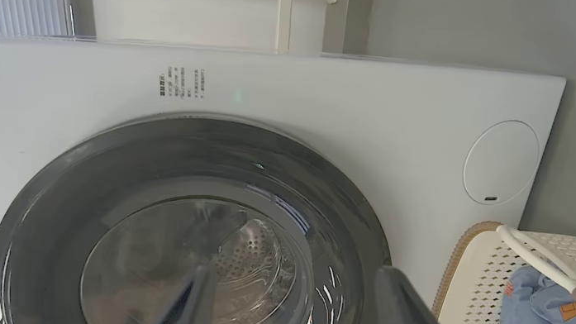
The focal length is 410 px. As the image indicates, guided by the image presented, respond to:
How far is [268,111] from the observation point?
1.437 feet

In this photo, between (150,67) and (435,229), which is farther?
(435,229)

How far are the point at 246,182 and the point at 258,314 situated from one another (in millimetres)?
239

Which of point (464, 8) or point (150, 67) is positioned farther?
point (464, 8)

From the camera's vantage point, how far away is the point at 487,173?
20.14 inches

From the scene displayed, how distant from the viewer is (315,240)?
464 mm

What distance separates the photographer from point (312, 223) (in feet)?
1.478

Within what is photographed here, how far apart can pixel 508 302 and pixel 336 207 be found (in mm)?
263

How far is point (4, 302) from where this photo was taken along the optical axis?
16.29 inches

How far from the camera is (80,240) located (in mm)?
442

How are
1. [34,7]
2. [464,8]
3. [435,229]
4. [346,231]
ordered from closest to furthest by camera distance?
[346,231], [435,229], [464,8], [34,7]

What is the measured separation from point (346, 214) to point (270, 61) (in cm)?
17.7

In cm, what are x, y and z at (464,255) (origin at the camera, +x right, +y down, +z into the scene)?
(21.8, 11.5, 49.9)

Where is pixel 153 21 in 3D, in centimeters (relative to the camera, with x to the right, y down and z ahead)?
(-36.8, -38.0, 115.7)

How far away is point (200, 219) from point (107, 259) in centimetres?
12.2

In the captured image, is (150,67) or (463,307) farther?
(463,307)

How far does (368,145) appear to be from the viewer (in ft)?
1.542

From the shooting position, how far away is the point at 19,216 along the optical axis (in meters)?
0.382

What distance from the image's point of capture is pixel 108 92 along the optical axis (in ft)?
1.332

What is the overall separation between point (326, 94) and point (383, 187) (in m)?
0.133

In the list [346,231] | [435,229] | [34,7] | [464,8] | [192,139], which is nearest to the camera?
[192,139]

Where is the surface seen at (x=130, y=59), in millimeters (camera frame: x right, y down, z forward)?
(-150, -97, 401)

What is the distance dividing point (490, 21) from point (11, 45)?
0.658 m
